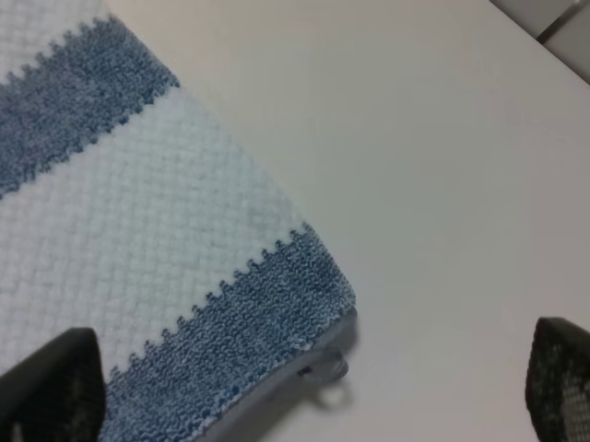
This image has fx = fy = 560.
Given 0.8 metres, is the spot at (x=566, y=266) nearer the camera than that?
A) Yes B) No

A

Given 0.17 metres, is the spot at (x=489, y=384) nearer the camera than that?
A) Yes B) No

B

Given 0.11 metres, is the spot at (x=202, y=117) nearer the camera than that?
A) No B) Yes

A

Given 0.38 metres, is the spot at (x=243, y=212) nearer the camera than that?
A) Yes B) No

A

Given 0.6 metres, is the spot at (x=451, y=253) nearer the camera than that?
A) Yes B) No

A

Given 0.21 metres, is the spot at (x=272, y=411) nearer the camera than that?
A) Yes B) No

B

